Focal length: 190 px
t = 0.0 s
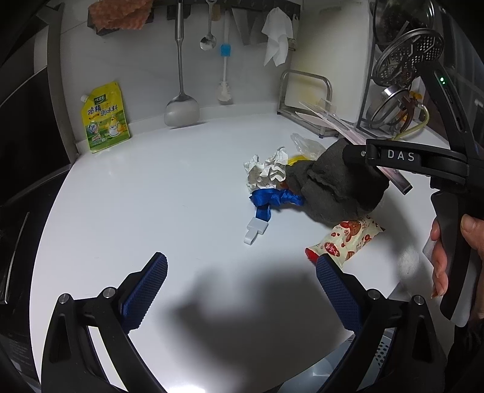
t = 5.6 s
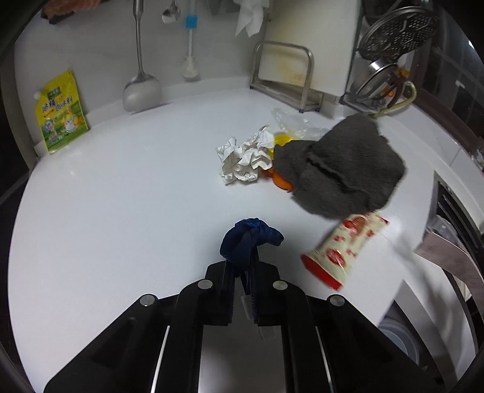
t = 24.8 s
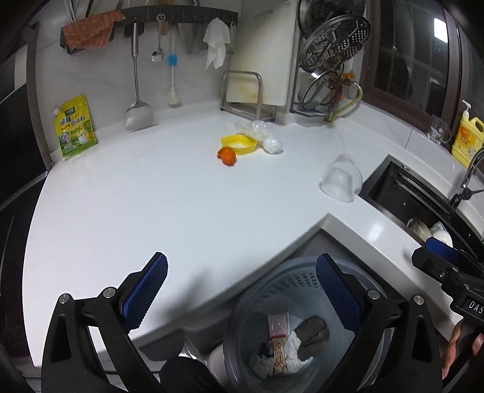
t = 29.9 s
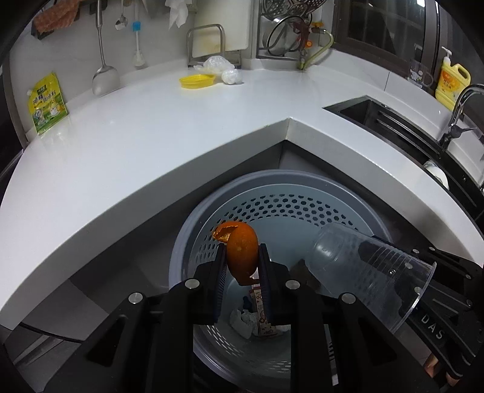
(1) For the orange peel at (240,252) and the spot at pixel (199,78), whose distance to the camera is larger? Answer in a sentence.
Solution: Of the orange peel at (240,252) and the spot at pixel (199,78), the more remote from the camera is the spot at pixel (199,78).
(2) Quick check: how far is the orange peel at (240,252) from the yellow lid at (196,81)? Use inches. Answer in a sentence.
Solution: The actual distance between the orange peel at (240,252) and the yellow lid at (196,81) is close to 13.6 inches.
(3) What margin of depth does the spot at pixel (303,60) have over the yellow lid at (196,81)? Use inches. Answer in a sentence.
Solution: The difference in camera distance, the spot at pixel (303,60) minus the yellow lid at (196,81), is 10.5 inches.
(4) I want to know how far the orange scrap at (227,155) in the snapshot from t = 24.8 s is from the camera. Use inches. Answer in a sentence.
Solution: From where the picture was taken, the orange scrap at (227,155) in the snapshot from t = 24.8 s is about 13.1 inches away.
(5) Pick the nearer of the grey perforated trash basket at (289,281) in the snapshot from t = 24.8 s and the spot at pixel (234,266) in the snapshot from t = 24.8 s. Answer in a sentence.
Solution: Of the grey perforated trash basket at (289,281) in the snapshot from t = 24.8 s and the spot at pixel (234,266) in the snapshot from t = 24.8 s, the shallower in depth is the spot at pixel (234,266) in the snapshot from t = 24.8 s.
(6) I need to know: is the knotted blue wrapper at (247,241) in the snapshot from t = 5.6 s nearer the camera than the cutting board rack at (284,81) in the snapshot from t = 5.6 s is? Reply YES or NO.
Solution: YES.
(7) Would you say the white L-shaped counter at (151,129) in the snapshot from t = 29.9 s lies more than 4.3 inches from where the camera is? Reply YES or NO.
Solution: YES.
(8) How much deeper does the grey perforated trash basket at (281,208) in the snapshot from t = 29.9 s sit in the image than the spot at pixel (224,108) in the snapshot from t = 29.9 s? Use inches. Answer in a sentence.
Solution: Taking the spot at pixel (224,108) in the snapshot from t = 29.9 s as the reference, the grey perforated trash basket at (281,208) in the snapshot from t = 29.9 s is farther away by 2.0 inches.
